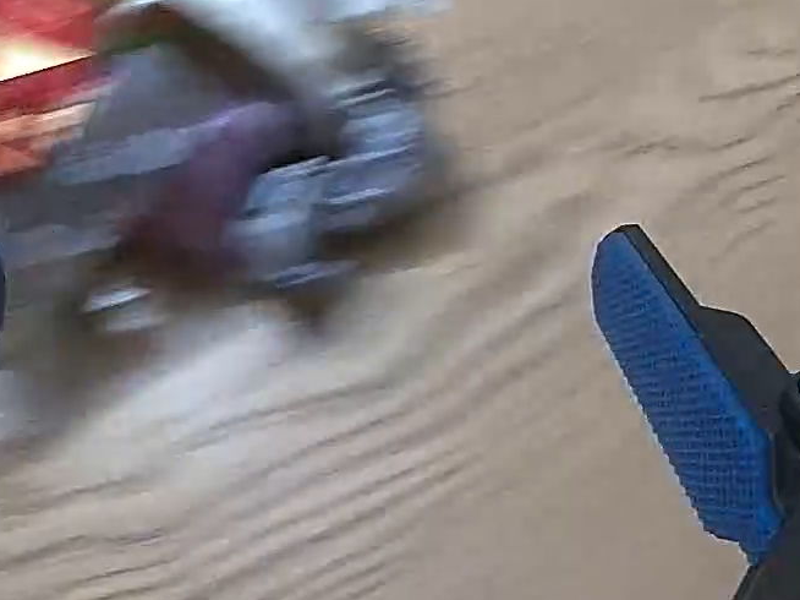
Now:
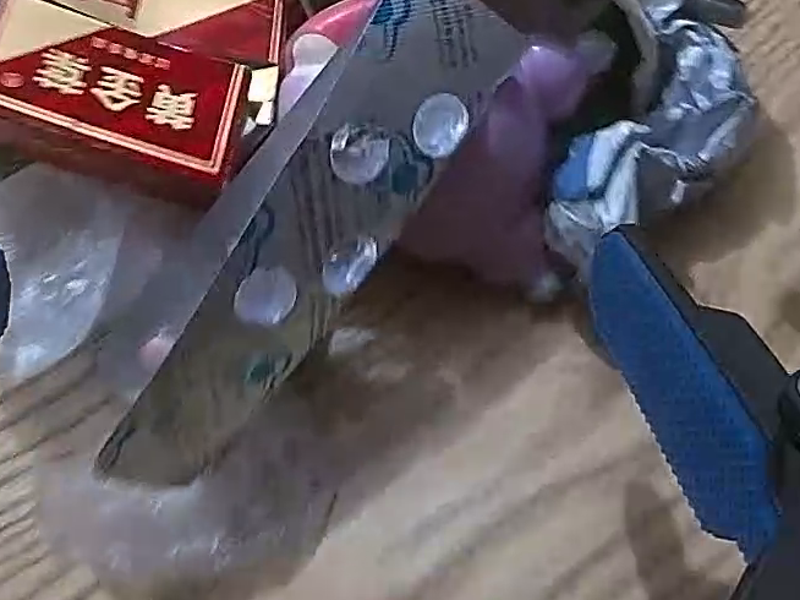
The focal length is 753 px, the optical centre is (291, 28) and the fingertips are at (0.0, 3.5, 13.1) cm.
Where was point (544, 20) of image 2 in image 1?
[252, 87]
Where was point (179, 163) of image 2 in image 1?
out of view
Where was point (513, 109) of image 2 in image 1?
[212, 150]
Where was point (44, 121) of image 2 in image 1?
out of view
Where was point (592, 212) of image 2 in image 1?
[264, 225]
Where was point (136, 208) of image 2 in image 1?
out of view
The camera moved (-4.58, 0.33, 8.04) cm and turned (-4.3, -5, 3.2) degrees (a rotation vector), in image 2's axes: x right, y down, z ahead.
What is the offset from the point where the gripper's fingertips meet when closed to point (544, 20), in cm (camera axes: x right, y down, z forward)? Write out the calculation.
Match in image 1: (252, 87)
Lens distortion: small
With the camera's turn undone = (252, 87) rotated by (4.3, 5, -3.2) degrees = (320, 31)
Disparity in x = 320 - 544 = -224 px
Pixels from centre = 320 - 291 = 29 px
Depth = (focal length · move right - pixels from centre · move ahead) / disparity = (753 · (-4.58) - 29 · 8.04) / (-224) = (-3448.74 - 233.16) / (-224) = -3681.9 / (-224) = 16.4 cm
Right of the camera ≈ 5.8 cm
Down from the camera ≈ -0.2 cm
From the fingertips = (right, down, depth) - fingertips = (5.8, -0.2, 16.4) - (0.0, 3.5, 13.1) = (5.8, -3.7, 3.3) cm
Between the fingers? no
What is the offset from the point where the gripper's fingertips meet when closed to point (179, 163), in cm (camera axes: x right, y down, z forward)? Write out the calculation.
Match in image 1: out of view, so can't triangulate
Depth by eye ≈ 14.0 cm
Right of the camera = (x - centre x) · depth / focal length = (179 - 291) · 14.0 / 753 = -2.1 cm
Down from the camera = (y - centre y) · depth / focal length = (163 - 28) · 14.0 / 753 = 2.5 cm
From the fingertips = (right, down, depth) - fingertips = (-2.1, 2.5, 14.0) - (0.0, 3.5, 13.1) = (-2.1, -1.0, 0.9) cm
Between the fingers? maybe
